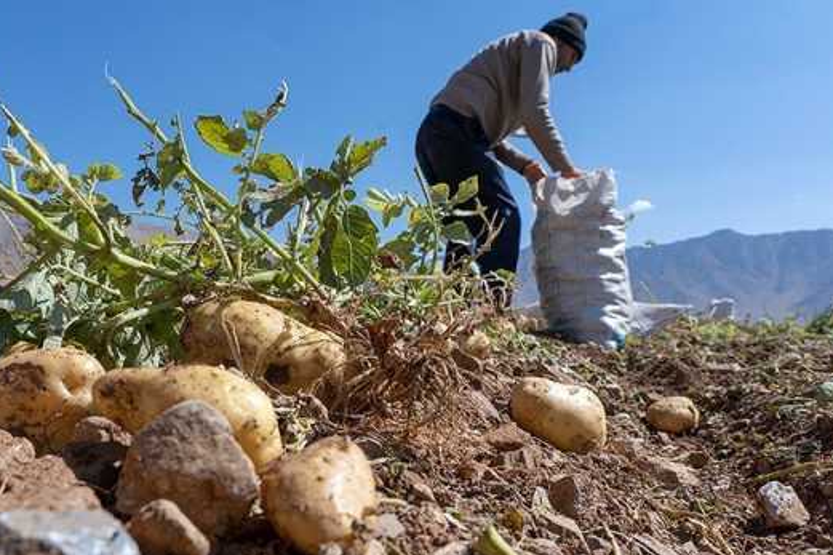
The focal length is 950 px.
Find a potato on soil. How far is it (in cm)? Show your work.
Pixel: (186, 386)
Edge pixels: (96, 381), (278, 424)
Span in pixels = √((278 - 96)² + (424 - 381)²) = 187 px
Real span ≈ 10.1 cm
Depth = focal length × real span / span in pixels = 950 × 10.1 / 187 = 51.3 cm
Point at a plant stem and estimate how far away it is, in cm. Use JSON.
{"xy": [32, 210], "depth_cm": 59.3}
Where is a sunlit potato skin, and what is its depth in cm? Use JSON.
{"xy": [34, 397], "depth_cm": 55.6}
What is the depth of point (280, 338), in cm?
61.5
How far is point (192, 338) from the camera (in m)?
0.63
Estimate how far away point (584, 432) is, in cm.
71.2
